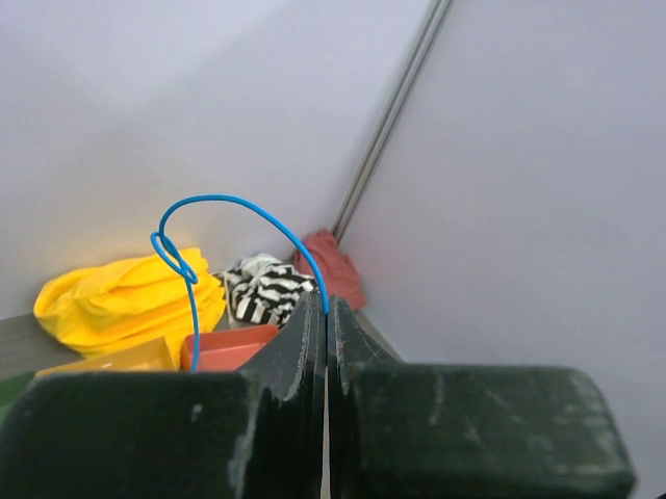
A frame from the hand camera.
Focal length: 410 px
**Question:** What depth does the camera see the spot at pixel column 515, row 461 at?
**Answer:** 0.030 meters

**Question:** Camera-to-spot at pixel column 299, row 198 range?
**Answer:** 0.959 meters

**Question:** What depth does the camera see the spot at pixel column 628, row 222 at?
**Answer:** 0.624 meters

